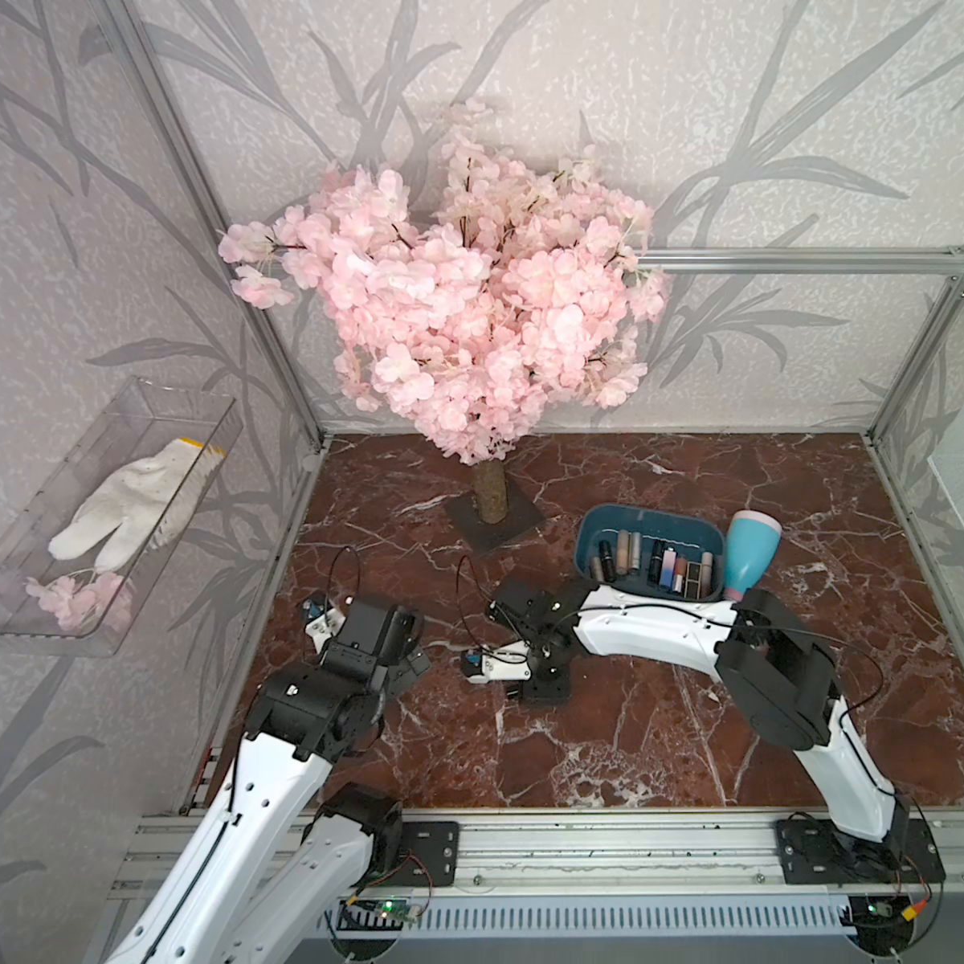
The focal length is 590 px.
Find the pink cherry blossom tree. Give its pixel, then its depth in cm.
(525, 290), 67.5 cm
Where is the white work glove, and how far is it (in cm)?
(141, 504), 68.6 cm
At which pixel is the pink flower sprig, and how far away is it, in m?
(92, 602), 0.609 m
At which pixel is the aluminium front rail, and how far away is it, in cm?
(508, 855), 76.2 cm
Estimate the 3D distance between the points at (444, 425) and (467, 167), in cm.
34.0
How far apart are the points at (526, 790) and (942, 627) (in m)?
0.708
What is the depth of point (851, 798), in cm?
60.3
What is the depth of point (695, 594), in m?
0.974
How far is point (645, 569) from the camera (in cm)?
101.5
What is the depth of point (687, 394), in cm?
121.4
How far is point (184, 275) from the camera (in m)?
0.869
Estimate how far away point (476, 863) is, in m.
0.749
